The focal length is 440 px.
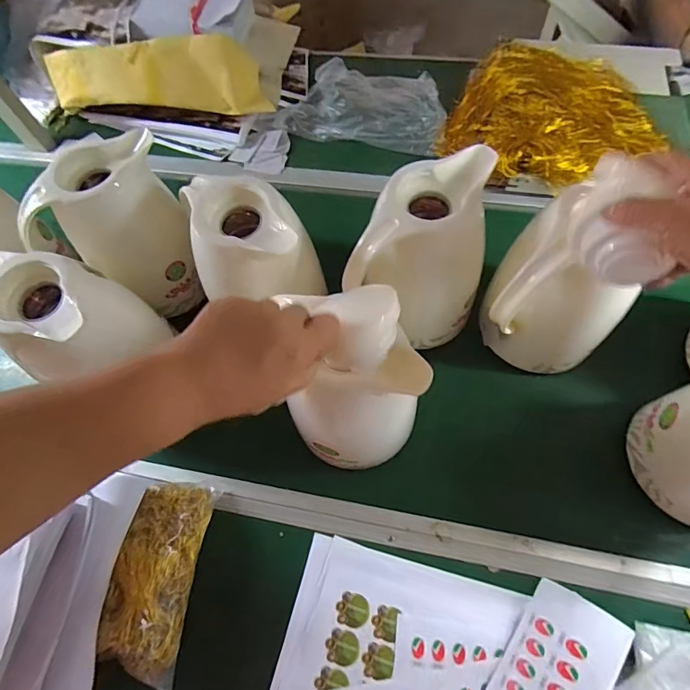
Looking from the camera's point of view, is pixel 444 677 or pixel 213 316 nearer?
pixel 213 316

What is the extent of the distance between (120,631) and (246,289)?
378mm

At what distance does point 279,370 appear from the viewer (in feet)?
0.951

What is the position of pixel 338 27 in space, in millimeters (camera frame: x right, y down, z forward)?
(-29, -1461, 2023)

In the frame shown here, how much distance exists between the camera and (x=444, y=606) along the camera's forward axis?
19.72 inches

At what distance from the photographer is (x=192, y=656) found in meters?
0.494

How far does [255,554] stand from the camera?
21.34 inches

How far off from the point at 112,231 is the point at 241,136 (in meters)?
0.405

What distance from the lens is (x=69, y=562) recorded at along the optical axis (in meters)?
0.450

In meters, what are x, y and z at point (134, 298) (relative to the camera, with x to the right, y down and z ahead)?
(-0.263, -0.058, 0.548)

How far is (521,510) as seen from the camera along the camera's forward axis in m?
0.574

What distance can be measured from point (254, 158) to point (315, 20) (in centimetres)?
157.8

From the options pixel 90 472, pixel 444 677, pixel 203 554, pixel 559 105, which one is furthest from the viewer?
pixel 559 105

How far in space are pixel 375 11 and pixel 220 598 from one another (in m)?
2.391

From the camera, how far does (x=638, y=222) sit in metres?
0.322

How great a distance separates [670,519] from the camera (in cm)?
51.0

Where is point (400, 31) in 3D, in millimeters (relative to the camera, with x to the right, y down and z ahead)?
(271, -1523, 2130)

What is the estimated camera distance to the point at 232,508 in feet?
1.816

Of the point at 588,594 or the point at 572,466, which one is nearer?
the point at 588,594

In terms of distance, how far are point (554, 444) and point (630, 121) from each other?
0.537m

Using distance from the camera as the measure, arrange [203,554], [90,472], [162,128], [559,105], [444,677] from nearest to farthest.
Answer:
[90,472] → [444,677] → [203,554] → [559,105] → [162,128]

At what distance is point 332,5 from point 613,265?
214.8 cm

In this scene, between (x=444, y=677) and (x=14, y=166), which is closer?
(x=444, y=677)
